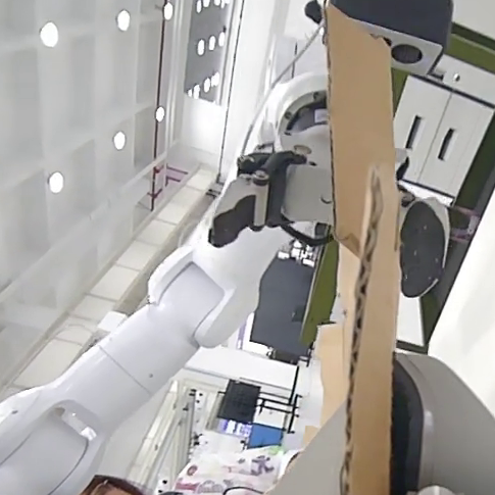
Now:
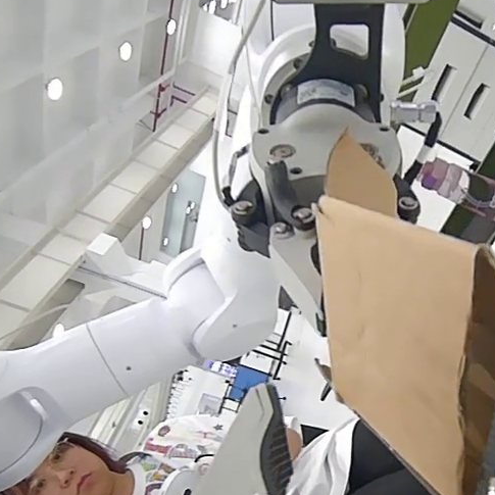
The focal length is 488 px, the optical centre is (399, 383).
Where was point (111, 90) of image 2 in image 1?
[109, 177]
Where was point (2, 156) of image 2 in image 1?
[11, 249]
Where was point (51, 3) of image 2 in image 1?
[46, 104]
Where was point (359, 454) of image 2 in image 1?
hidden
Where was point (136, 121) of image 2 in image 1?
[134, 204]
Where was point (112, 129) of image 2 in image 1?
[112, 213]
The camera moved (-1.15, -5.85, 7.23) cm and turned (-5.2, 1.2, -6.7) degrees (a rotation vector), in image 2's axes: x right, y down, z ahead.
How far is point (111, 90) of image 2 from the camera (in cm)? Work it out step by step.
Same point in image 1: (109, 177)
Lens distortion: too large to triangulate
Depth by eye ≈ 562.2 cm
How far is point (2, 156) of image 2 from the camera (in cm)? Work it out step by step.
Same point in image 1: (11, 249)
Lens distortion: too large to triangulate
Depth by eye ≈ 454.2 cm
